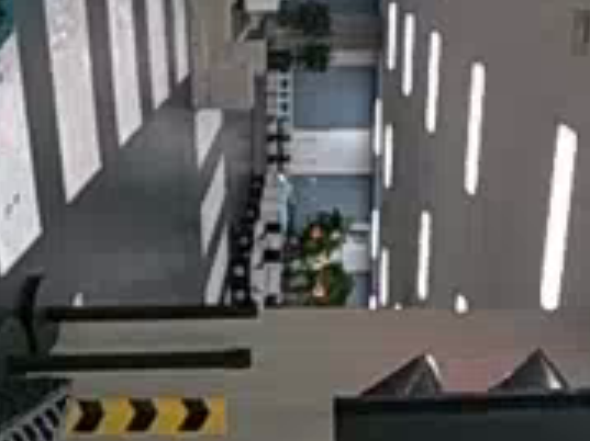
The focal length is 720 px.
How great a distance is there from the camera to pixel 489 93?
6089 mm

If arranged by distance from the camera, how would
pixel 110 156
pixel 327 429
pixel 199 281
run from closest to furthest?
pixel 327 429
pixel 110 156
pixel 199 281

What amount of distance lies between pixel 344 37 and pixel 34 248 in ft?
38.072

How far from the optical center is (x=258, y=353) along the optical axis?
3.026 m

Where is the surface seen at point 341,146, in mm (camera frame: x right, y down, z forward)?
(952, -1515, 14368)

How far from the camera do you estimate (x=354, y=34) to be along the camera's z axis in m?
13.729

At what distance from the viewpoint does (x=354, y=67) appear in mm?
13972

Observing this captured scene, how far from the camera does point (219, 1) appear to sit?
690.9 centimetres

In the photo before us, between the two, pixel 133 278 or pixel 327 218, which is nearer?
pixel 133 278

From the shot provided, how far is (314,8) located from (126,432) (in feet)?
38.486

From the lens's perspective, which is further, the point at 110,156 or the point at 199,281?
the point at 199,281

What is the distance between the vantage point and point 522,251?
5.204 m

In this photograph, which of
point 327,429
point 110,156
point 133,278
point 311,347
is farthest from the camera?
point 133,278

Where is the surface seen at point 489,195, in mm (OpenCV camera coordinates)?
(1696, -220, 6122)

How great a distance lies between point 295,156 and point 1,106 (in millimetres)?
11985

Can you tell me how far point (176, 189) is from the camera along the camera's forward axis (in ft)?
19.417

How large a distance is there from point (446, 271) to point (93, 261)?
5.021 meters

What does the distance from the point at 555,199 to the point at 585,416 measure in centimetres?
278.5

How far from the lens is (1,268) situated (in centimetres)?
265.0

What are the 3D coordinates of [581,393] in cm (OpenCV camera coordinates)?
(77.1, 46.4, 189.9)

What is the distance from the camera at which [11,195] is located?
8.910ft

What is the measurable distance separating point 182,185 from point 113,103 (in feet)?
7.373
